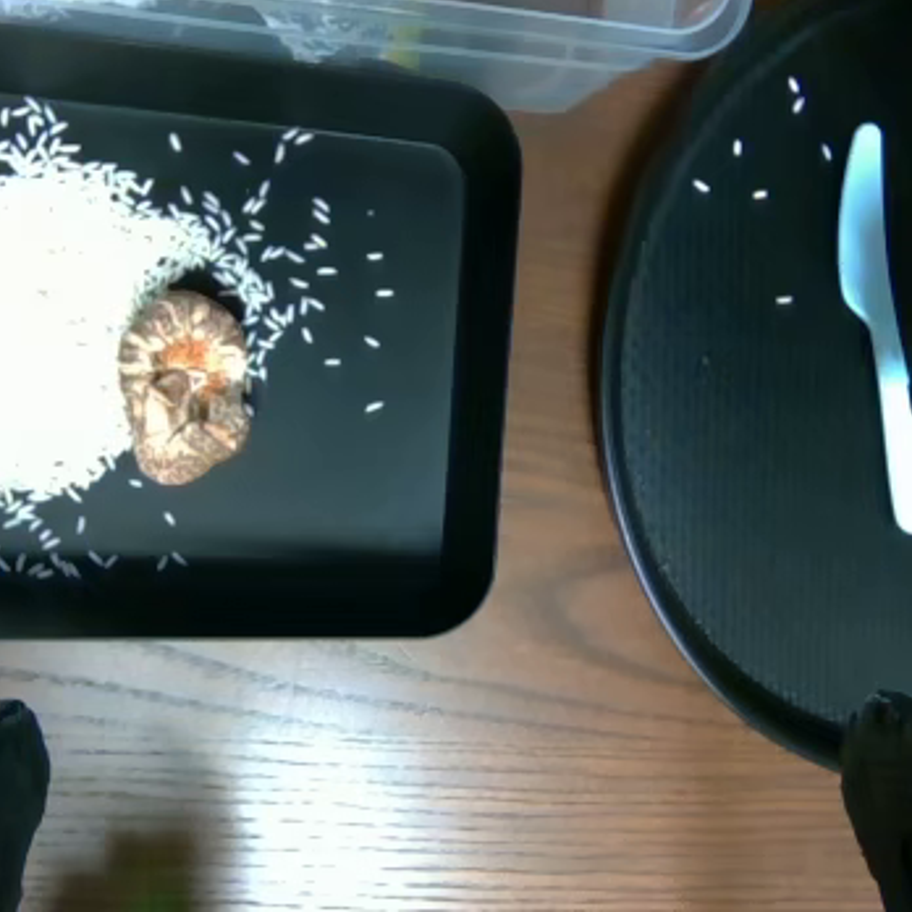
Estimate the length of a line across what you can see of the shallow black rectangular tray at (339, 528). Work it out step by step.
Actual size ≈ 19.5 cm
Edge pixels: (60, 32), (60, 635)
Size in pixels = 635 - 32 = 603 px
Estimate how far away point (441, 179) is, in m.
0.317
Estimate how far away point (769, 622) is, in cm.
36.6
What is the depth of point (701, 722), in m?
0.365
